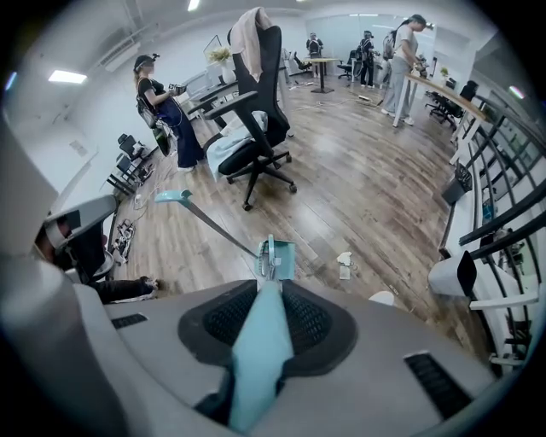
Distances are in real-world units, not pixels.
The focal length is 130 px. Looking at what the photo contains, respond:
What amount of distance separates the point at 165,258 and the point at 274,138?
60.30 inches

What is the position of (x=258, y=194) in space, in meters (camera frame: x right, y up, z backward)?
(-0.132, 0.228, -1.202)

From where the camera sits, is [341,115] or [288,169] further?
[341,115]

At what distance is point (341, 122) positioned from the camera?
4.635ft

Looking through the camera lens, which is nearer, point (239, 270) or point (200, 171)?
point (239, 270)

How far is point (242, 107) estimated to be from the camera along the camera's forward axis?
1.335ft

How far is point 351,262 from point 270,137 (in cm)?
91.4

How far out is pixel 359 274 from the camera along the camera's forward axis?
2.076 ft

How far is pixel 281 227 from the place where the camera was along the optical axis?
0.955m

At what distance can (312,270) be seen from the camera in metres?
0.738

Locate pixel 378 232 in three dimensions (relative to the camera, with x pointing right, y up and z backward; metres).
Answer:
(0.691, -0.093, -0.697)

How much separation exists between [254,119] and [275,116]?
0.743 ft

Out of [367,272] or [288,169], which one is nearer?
[367,272]

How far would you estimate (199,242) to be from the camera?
1.076 meters

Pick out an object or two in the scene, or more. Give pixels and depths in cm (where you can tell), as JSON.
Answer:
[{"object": "teal dustpan", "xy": [281, 259]}, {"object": "black office chair", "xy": [257, 129], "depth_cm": 52.6}, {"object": "wooden floor", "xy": [358, 180], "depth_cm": 92.3}, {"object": "teal broom handle", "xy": [257, 368]}, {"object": "thin pole", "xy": [214, 224]}]

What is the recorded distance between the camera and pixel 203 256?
0.990m

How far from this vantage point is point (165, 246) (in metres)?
1.210

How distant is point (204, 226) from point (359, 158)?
5.326ft
